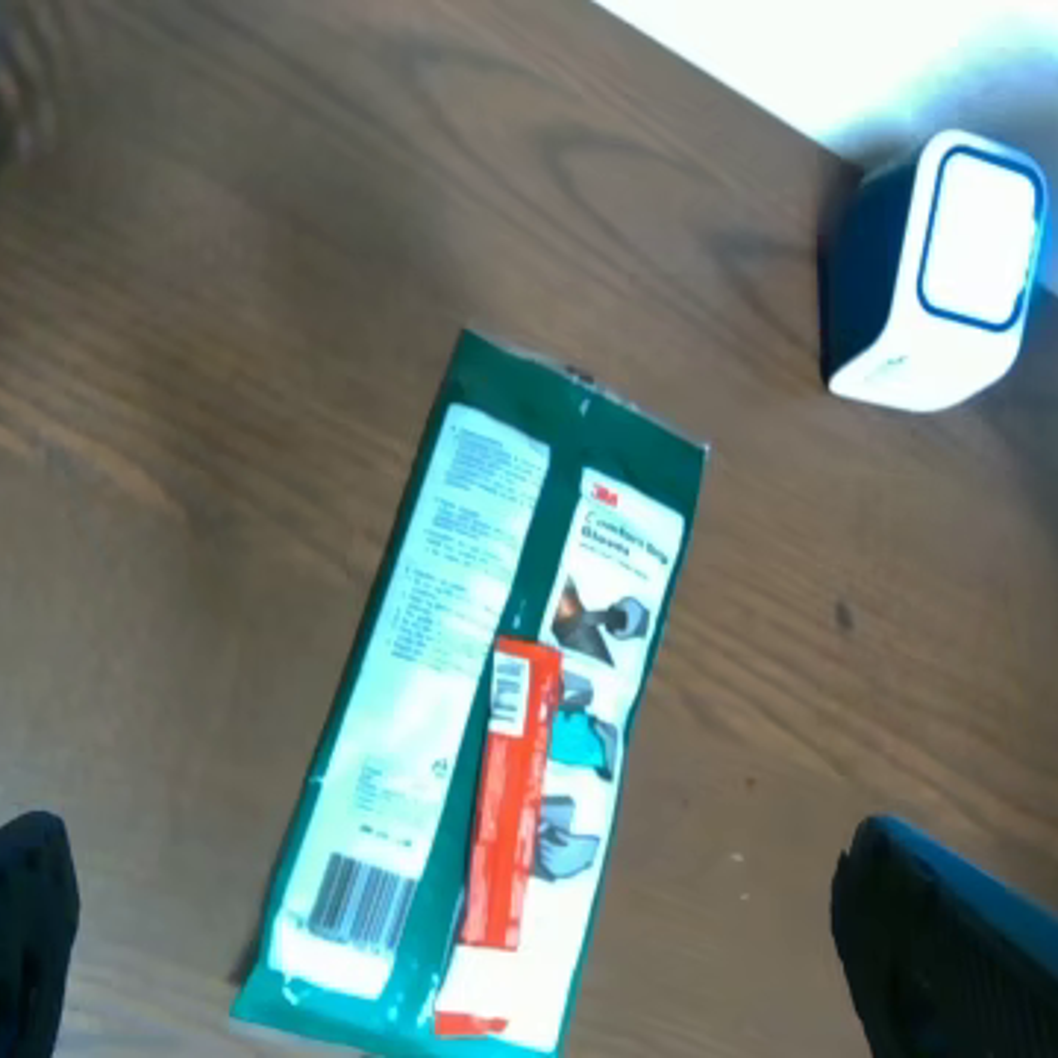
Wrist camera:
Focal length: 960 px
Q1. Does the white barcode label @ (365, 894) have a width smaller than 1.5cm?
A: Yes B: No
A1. B

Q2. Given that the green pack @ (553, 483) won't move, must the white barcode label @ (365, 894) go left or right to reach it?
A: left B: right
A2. B

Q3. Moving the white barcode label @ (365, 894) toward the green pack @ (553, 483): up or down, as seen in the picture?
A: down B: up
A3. B

